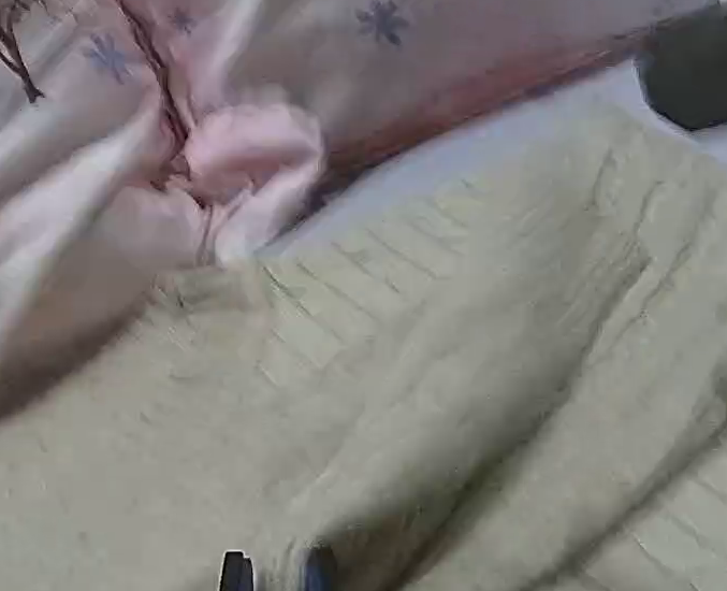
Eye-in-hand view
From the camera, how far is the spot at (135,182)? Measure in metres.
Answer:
0.260 metres
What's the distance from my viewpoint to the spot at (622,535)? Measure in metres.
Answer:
0.149 metres
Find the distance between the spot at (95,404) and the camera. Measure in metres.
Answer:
0.231 metres
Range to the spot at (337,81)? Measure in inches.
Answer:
11.7 inches
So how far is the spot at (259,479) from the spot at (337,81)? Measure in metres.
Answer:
0.189 metres
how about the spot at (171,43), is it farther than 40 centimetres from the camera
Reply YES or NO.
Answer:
NO
